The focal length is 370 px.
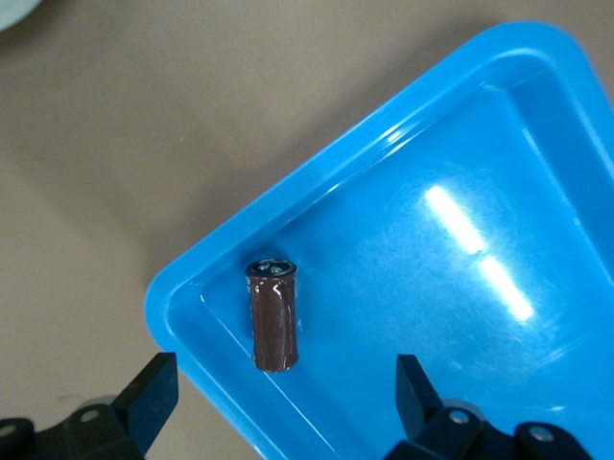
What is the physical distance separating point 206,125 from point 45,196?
0.368 ft

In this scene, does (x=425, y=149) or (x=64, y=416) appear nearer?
(x=425, y=149)

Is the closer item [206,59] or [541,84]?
[541,84]

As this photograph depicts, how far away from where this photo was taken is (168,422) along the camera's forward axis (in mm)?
270

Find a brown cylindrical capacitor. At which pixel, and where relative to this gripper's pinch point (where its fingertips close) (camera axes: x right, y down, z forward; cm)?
(273, 316), offset (-1.0, -1.6, 4.4)

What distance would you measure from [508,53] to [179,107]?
0.553 feet

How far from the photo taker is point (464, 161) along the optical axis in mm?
207

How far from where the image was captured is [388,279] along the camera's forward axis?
22.8cm

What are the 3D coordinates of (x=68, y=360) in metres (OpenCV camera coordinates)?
(-0.170, 0.089, 0.259)

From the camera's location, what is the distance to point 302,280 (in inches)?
9.07

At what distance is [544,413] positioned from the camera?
248 mm

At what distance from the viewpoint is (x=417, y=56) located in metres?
0.196

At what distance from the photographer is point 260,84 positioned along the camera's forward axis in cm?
20.3

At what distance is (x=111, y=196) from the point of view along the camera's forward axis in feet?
0.737

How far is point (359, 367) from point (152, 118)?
0.657 feet

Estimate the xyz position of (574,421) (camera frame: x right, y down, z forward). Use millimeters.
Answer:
(178, 126, 249)

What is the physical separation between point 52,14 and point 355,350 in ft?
0.851

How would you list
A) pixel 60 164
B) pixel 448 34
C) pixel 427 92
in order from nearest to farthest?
pixel 427 92 < pixel 448 34 < pixel 60 164
